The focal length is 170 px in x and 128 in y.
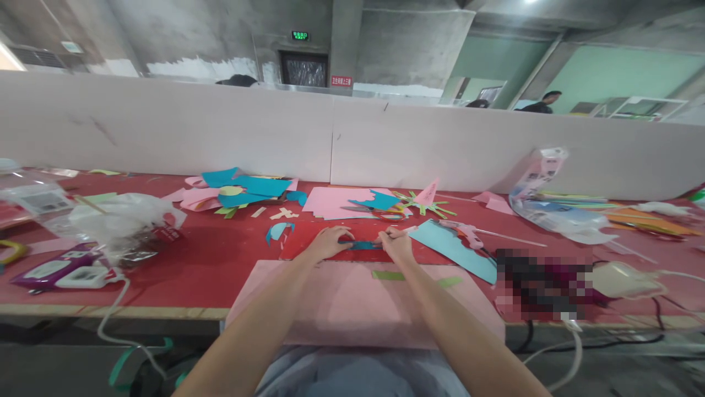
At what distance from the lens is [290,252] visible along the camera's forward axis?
39.8 cm

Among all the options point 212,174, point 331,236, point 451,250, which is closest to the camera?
point 331,236

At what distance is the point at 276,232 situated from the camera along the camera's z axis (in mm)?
452

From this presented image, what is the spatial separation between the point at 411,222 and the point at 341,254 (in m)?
0.266

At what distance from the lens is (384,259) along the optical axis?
0.395m

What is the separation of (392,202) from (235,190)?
1.811ft

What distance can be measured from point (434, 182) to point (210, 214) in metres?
0.721

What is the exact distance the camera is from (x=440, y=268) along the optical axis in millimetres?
387

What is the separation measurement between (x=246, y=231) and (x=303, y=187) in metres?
0.324

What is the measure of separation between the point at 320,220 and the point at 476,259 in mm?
419

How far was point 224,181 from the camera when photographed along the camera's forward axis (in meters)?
0.641

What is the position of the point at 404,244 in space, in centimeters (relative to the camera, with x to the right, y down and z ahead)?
(12.7, 13.2, 37.0)

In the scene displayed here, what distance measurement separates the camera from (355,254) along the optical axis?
400 millimetres

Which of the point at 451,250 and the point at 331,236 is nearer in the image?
the point at 331,236

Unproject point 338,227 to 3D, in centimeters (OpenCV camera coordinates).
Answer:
(-1.4, 9.9, 43.5)

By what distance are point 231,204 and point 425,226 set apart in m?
0.596

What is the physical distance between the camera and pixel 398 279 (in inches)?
13.98

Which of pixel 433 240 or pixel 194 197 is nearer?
pixel 433 240

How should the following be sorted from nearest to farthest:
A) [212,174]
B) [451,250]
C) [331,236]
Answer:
[331,236], [451,250], [212,174]

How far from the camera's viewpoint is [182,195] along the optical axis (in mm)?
545

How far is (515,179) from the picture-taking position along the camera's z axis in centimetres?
71.3

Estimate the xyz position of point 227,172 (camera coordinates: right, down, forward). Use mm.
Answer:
(-464, -132, 687)
